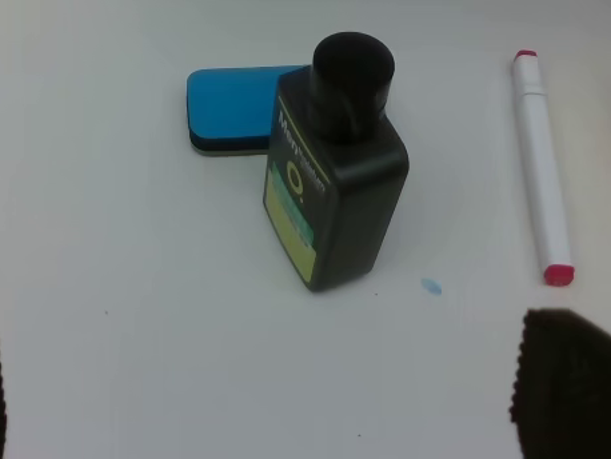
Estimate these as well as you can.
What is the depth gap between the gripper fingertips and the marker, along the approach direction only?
33 cm
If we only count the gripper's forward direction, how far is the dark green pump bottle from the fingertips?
19 cm
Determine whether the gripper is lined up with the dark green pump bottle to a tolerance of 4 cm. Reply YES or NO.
NO
